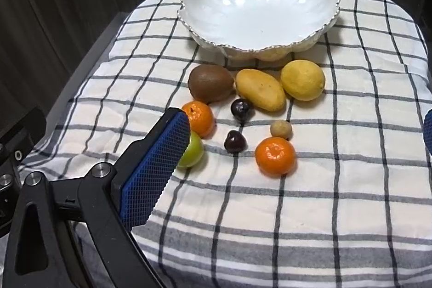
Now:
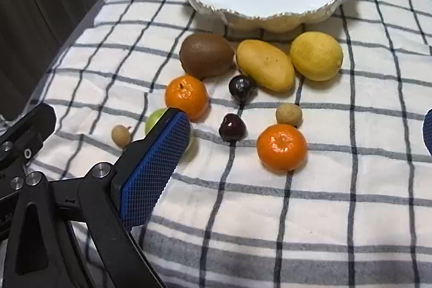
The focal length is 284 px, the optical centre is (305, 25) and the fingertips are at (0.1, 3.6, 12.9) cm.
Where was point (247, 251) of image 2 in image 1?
[250, 241]
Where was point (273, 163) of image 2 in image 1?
[269, 168]
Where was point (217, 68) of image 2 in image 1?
[220, 94]
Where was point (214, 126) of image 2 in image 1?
[220, 141]
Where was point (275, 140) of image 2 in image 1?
[269, 149]
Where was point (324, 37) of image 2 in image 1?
[307, 64]
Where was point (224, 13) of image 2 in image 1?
[224, 48]
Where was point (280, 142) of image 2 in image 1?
[273, 151]
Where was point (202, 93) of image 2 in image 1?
[209, 114]
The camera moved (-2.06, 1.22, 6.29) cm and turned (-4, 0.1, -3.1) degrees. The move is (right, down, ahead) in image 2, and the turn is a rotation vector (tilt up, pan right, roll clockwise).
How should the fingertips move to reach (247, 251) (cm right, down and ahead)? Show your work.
Same point in image 1: (250, 241)
Lens distortion: large, but it mostly cancels out here
Corrected for the turn = (250, 241) rotated by (4, -0.1, 3.1) degrees = (242, 208)
Shift in y = 208 - 251 = -43 px
Pixels from centre = 208 - 25 = 183 px
Depth = (focal length × move down - pixels from centre × move ahead) / shift = (284 × 1.22 - 183 × 6.29) / (-43) = (346.48 - 1151.07) / (-43) = -804.59 / (-43) = 18.7 cm
Right of the camera ≈ -5.1 cm
Down from the camera ≈ 19.8 cm
Offset = (right, down, depth) - fingertips = (-5.1, 19.8, 18.7) - (0.1, 3.6, 12.9) = (-5.2, 16.2, 5.8) cm
Would the fingertips close on that exact spot? no
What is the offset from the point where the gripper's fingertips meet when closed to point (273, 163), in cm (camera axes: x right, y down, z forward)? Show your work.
Same point in image 1: (269, 168)
Lens distortion: too large to triangulate
Depth by eye ≈ 23.0 cm
Right of the camera ≈ -2.9 cm
Down from the camera ≈ 12.2 cm
Offset = (right, down, depth) - fingertips = (-2.9, 12.2, 23.0) - (0.1, 3.6, 12.9) = (-3.0, 8.6, 10.1) cm
Would the fingertips close on that exact spot? no
